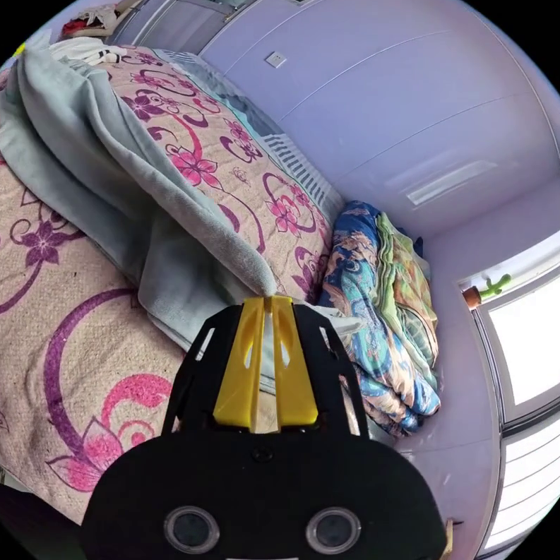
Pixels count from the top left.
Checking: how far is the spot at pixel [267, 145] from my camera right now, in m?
About 0.821 meters.
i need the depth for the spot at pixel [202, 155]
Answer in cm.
About 42.9 centimeters.
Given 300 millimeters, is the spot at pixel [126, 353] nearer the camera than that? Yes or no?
Yes.
